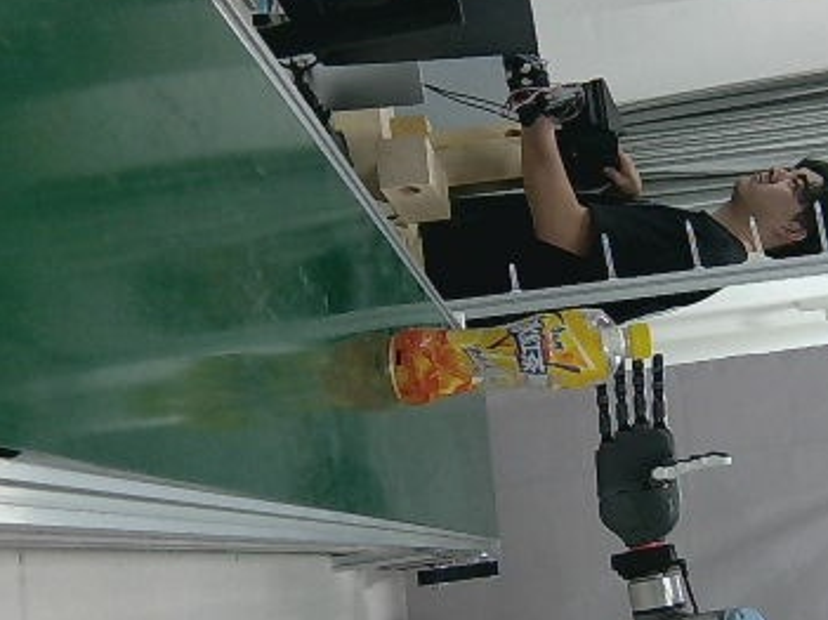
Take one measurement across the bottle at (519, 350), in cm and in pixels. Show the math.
Real size ~ 5.8 cm
Edges: (516, 321), (523, 385)
Apparent size = sqrt((523 - 516)**2 + (385 - 321)**2) = 64 px
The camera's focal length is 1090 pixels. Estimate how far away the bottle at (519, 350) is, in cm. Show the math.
Distance from the camera = focal length * real size / apparent size = 1090 * 5.8 / 64 = 98.8 cm
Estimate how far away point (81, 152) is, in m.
0.378
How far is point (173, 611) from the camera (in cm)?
89.7
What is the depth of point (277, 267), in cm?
60.5
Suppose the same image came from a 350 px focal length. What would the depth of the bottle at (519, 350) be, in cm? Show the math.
Distance from the camera = focal length * real size / apparent size = 350 * 5.8 / 64 = 31.7 cm
